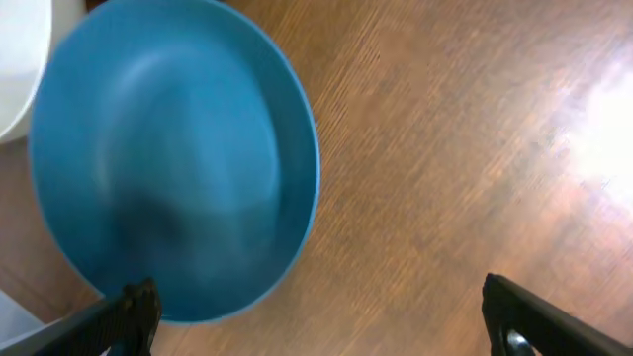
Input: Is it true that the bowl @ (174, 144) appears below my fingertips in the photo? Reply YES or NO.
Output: NO.
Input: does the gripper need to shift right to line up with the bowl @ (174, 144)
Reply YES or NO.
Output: NO
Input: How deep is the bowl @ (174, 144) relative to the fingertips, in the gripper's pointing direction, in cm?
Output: Projected onto the approach axis, the distance from the fingertips to the bowl @ (174, 144) comes to 15.2 centimetres.
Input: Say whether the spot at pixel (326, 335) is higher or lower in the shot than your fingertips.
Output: In the shot, the spot at pixel (326, 335) appears lower than the fingertips.
